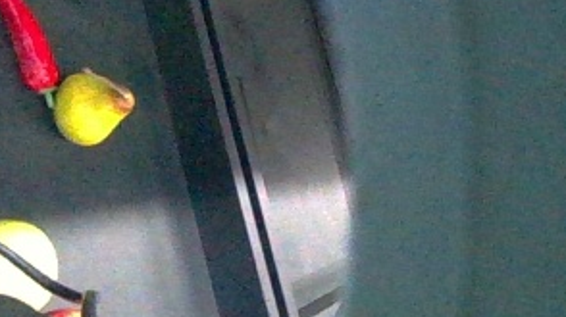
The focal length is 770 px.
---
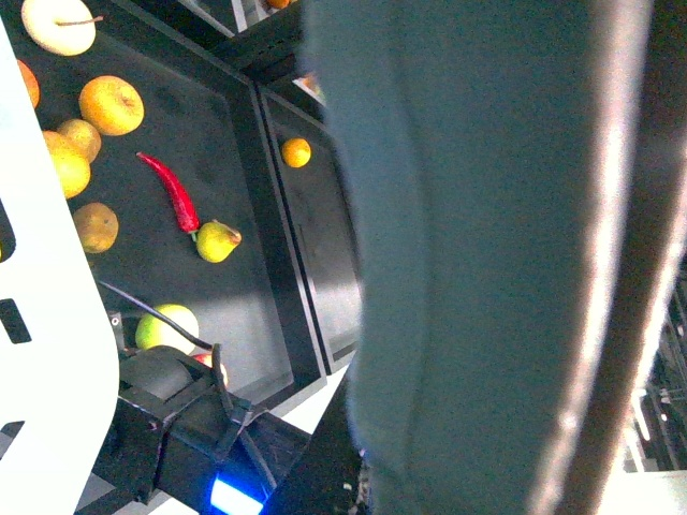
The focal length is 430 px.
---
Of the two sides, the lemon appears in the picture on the left.
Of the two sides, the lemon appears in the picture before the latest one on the left.
